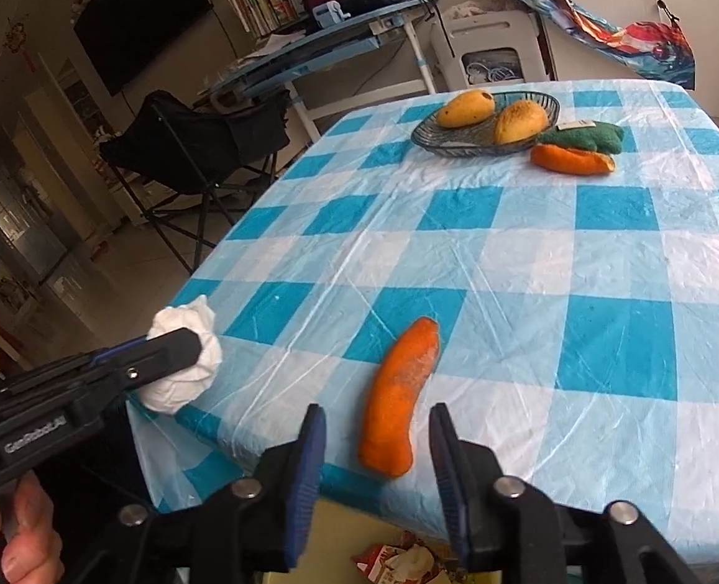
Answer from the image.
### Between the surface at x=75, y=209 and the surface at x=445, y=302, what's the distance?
about 499.0 cm

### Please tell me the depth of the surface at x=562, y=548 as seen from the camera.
about 5.1 cm

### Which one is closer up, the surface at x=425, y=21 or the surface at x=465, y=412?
the surface at x=465, y=412

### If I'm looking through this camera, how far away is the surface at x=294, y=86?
about 158.9 cm

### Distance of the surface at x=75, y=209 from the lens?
about 361.0 cm

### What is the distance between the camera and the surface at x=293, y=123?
about 156.1 cm

